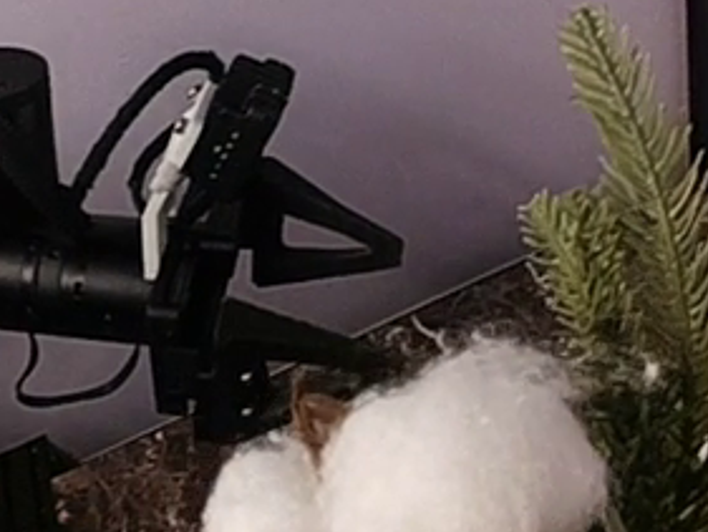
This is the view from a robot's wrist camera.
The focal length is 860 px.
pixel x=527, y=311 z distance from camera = 73.5 cm
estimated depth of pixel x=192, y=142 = 30.9 cm
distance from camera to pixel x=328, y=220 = 39.6 cm
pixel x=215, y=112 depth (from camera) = 30.2 cm
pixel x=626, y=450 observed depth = 17.5 cm
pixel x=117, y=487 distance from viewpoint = 68.6 cm
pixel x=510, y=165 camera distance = 79.2 cm
